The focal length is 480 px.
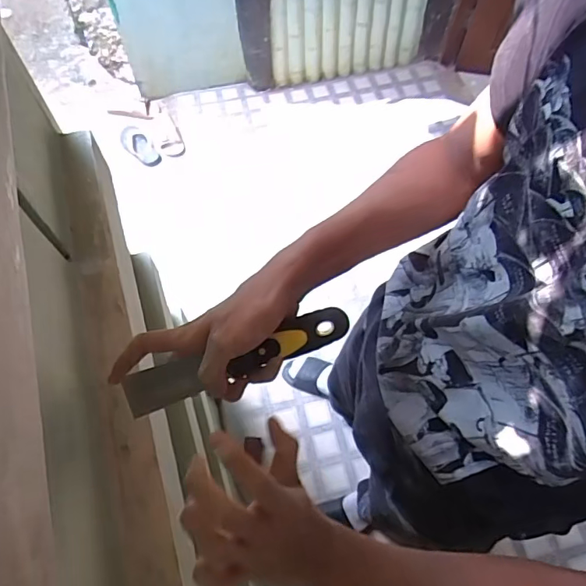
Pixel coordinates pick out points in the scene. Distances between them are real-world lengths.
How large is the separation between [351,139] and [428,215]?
182.0cm

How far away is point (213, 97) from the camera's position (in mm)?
2199

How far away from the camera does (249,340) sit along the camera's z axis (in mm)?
364

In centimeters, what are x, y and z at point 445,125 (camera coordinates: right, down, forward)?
(63.3, -69.8, 200.3)

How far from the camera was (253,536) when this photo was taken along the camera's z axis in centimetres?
32.0

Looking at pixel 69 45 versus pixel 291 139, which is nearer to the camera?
pixel 291 139

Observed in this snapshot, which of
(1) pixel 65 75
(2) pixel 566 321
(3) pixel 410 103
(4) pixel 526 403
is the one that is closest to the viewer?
(2) pixel 566 321

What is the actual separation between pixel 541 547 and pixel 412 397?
8.33 inches

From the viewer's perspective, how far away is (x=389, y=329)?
1.722 feet

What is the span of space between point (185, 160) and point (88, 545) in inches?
73.83

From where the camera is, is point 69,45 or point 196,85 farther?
point 69,45

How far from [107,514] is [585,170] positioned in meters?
0.431

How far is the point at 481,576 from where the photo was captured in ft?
1.253

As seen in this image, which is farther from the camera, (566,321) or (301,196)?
(301,196)

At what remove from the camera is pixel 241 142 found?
2.106 metres

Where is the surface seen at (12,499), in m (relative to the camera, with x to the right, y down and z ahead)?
(-0.105, 0.077, 0.181)

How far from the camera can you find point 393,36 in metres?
2.037

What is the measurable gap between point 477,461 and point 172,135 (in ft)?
6.325

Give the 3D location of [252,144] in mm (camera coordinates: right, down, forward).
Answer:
(-177, -653, 2119)

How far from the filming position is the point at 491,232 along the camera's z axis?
1.215ft

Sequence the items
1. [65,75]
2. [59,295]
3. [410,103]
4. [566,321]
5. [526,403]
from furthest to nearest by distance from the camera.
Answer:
[65,75], [410,103], [59,295], [526,403], [566,321]

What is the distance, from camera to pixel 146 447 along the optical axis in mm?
419

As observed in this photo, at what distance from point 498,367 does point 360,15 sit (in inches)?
75.64
